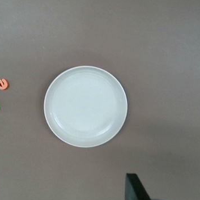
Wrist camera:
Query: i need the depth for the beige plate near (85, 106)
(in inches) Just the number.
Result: 21.2
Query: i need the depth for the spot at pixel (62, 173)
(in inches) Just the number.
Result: 22.5
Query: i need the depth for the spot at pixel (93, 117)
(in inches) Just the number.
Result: 21.5
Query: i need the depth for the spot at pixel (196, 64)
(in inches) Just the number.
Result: 21.5
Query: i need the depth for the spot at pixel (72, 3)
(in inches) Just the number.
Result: 19.7
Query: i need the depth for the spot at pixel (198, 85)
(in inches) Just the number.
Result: 21.8
